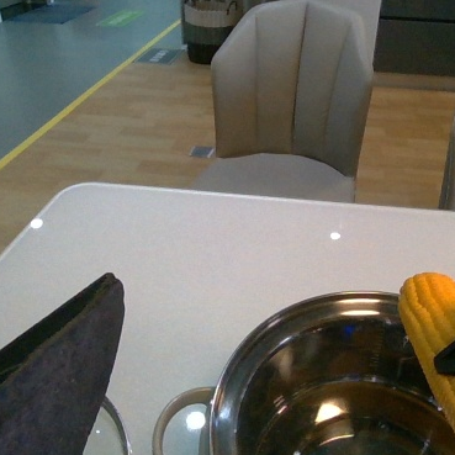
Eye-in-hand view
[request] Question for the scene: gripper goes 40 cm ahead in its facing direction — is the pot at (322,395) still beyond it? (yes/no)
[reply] no
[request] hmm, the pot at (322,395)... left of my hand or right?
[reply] right
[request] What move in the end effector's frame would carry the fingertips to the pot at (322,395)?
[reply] right 2.8 cm, down 28.0 cm and forward 19.1 cm
